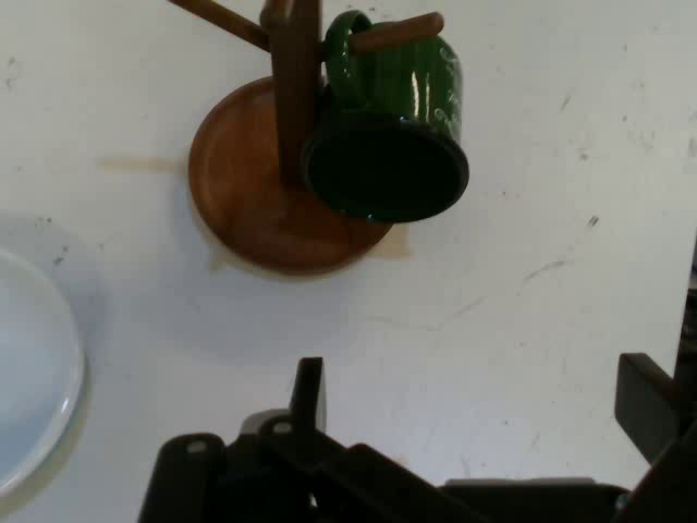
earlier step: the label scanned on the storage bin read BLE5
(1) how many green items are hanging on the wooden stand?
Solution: just one
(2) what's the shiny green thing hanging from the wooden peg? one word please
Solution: mug
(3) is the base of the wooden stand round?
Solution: yes, the stand has a round base.
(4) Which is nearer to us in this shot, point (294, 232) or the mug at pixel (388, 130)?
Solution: mug at pixel (388, 130)
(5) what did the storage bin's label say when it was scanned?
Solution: it said BLE5
